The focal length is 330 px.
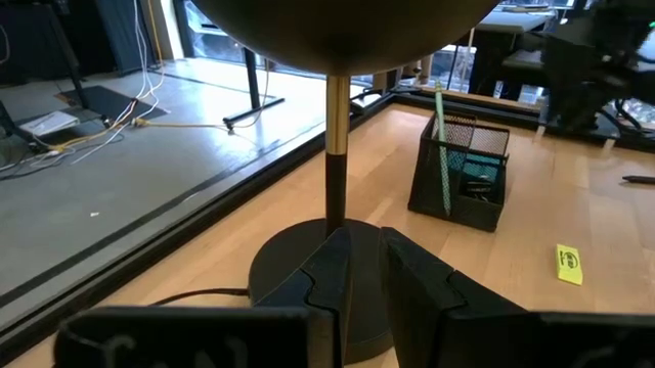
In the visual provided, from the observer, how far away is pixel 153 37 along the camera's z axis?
13.852 feet

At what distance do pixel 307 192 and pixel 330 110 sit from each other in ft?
0.893

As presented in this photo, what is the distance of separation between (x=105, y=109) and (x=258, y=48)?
140.68 inches

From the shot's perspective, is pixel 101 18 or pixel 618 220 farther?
pixel 101 18

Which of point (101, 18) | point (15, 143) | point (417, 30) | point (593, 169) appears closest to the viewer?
point (417, 30)

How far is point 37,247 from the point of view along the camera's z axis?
1.537 m

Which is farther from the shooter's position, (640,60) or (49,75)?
(49,75)

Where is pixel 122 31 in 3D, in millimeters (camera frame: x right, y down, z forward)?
(-2464, -1852, 3876)

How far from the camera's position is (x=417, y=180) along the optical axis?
15.86 inches

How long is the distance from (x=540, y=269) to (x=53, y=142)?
317.1cm

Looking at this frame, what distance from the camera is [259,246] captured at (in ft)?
1.187

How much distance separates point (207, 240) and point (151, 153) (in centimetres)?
232.3

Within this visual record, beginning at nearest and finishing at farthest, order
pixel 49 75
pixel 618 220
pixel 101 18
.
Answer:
pixel 618 220 < pixel 49 75 < pixel 101 18

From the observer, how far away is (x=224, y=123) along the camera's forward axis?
2.875m

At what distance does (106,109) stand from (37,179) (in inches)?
47.34

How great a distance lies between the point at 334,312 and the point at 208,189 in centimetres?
207.8

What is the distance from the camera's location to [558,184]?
477 millimetres

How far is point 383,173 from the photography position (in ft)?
1.637

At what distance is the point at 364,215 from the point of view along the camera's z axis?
0.411m

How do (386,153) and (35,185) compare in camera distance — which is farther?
(35,185)

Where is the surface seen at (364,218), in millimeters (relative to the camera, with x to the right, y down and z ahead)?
(42, 38, 407)

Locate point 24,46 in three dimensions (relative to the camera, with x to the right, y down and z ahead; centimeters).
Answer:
(-281.7, -129.8, 302.0)

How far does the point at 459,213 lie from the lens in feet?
1.285
